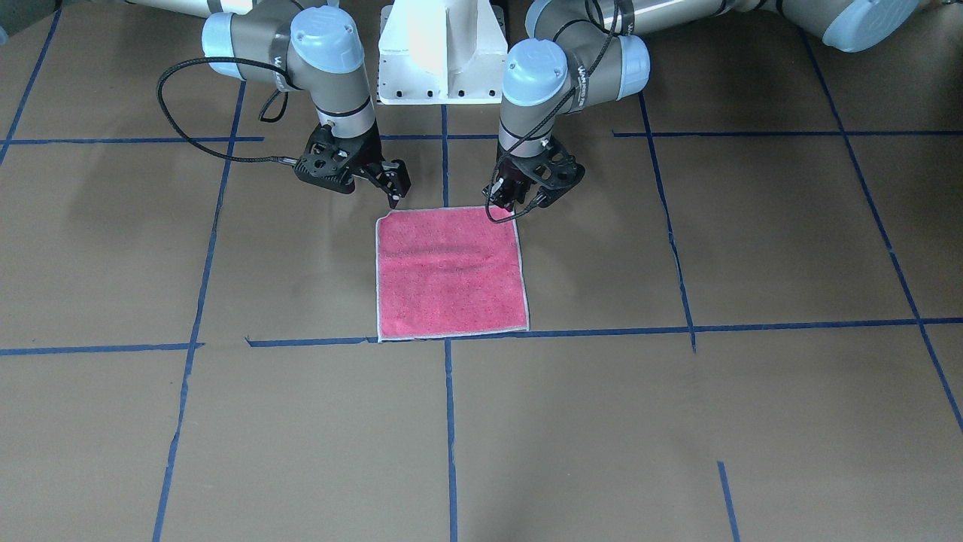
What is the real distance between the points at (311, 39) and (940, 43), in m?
1.37
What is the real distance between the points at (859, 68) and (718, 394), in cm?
82.9
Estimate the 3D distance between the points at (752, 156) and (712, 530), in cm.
68.3
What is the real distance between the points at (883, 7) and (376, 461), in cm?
92.5
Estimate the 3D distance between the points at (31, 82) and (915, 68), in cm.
181.5
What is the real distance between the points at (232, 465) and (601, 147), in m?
0.83
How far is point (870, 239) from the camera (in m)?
0.95
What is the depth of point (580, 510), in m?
0.74
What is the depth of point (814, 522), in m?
0.75
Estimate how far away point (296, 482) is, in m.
0.74
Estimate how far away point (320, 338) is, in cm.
82.4
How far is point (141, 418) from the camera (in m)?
0.77
